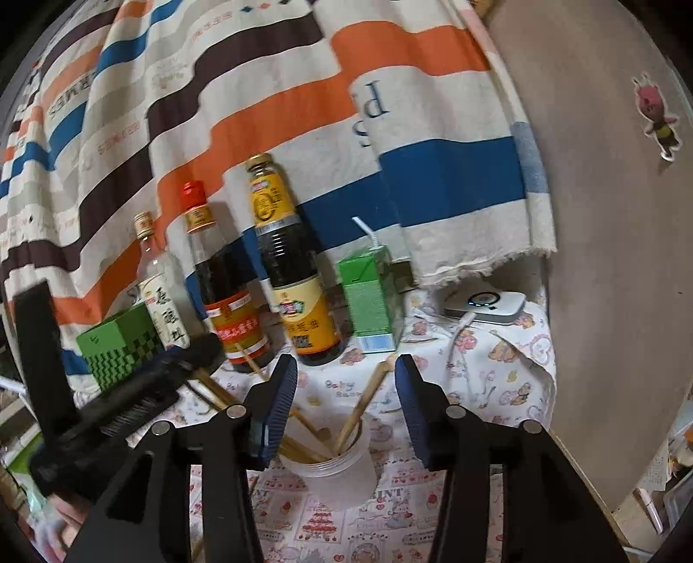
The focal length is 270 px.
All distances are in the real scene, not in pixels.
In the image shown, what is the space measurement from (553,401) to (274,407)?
32.1cm

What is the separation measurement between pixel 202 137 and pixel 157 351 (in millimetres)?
326

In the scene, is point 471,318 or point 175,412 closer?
point 471,318

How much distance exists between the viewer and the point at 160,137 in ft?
0.865

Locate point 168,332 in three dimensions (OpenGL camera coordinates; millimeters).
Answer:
(-257, -58, -317)

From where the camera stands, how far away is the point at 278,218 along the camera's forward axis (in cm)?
26.2

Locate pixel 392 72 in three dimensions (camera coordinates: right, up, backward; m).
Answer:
(0.038, 0.185, -0.165)

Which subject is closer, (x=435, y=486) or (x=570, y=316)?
(x=570, y=316)

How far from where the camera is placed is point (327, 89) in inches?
9.93

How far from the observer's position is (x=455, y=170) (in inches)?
7.45

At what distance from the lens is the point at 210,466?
0.169ft

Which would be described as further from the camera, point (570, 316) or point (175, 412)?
point (175, 412)

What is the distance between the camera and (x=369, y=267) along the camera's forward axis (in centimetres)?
26.2

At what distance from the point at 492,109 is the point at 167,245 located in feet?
1.447

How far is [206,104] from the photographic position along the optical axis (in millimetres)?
242

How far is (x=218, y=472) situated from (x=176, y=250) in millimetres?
355

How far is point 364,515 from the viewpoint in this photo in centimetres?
21.8

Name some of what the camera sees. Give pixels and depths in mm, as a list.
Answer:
- cup (334, 472): 203 mm
